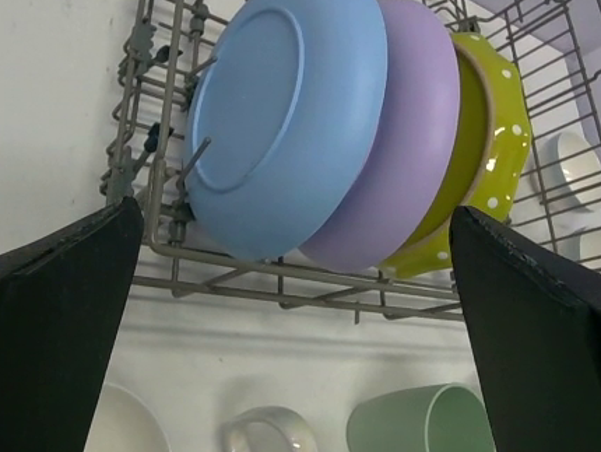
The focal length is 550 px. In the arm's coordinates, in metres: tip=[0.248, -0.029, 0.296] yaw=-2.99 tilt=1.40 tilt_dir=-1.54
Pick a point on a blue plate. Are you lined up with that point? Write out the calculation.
Blue plate: at (287, 104)
Spot straight below the gripper: (47, 339)
Error right in the image: about 0.059 m
Error up in the image: about 0.111 m
Image right, in the arm's axes = (cos(yaw), sin(yaw)) = (cos(-2.99), sin(-2.99)) = (-0.989, -0.151)
Image up, in the arm's axes = (-sin(yaw), cos(yaw)) = (0.151, -0.989)
Move = error right * image right + error up * image up = 0.059 * (-0.989, -0.151) + 0.111 * (0.151, -0.989) = (-0.042, -0.119) m
Goal = tip + move = (0.248, -0.029) + (-0.042, -0.119) = (0.206, -0.148) m
Length of the move = sqrt((-0.042)^2 + (-0.119)^2) = 0.126 m
Lined up (within 0.02 m)? 0.126 >= 0.02, so no
